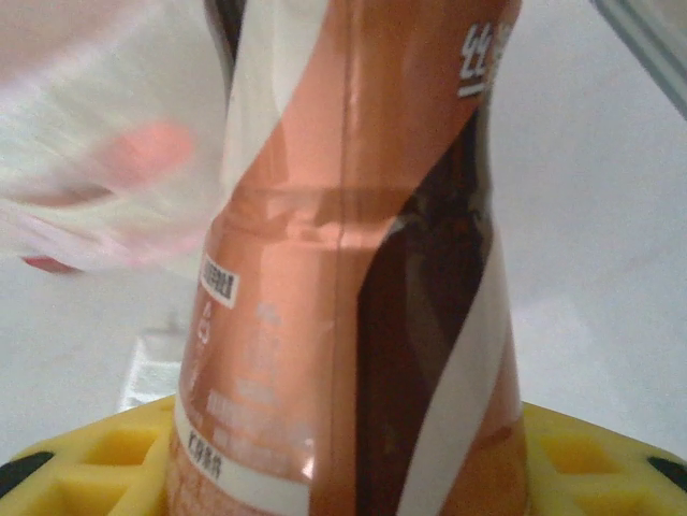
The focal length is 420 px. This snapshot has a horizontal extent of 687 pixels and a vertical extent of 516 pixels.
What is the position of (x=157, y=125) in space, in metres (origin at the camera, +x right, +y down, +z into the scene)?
(-0.064, -0.046, 0.147)

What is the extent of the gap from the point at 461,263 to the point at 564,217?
0.35 meters

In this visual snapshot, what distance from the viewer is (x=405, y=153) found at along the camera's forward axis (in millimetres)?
56

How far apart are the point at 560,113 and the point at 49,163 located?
407mm

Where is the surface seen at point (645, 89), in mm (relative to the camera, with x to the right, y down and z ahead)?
(272, -150, 374)

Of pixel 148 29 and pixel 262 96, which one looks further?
pixel 148 29

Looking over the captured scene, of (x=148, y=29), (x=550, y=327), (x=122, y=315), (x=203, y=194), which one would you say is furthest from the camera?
(x=122, y=315)

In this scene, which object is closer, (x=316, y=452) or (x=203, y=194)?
(x=316, y=452)

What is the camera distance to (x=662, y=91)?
0.37 metres

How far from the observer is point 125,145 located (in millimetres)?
150

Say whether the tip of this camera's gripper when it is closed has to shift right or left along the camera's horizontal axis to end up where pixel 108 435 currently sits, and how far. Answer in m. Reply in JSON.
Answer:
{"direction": "left", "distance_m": 0.039}

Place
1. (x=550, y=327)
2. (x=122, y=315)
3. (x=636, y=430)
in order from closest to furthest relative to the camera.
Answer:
(x=636, y=430) < (x=550, y=327) < (x=122, y=315)

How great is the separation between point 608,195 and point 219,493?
0.39 meters

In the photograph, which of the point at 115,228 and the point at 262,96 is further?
the point at 115,228

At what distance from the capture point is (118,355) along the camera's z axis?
0.46 meters

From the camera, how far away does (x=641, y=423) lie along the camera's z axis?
286 mm

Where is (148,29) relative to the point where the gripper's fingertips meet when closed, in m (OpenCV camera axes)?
(-0.059, -0.102, 0.031)

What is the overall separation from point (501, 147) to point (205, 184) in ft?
1.02

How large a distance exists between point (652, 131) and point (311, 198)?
41.7 cm

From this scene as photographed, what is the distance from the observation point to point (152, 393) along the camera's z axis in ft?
1.20

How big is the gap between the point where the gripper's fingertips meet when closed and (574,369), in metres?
0.28

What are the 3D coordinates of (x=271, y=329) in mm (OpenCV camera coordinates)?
(-9, 9, 56)

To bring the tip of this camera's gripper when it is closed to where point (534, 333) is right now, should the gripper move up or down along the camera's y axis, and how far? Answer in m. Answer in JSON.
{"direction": "down", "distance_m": 0.026}

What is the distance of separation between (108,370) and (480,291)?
497 mm

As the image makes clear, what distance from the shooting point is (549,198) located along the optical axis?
366 mm

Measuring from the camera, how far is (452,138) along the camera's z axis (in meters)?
0.06

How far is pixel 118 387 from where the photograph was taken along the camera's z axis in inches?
17.49
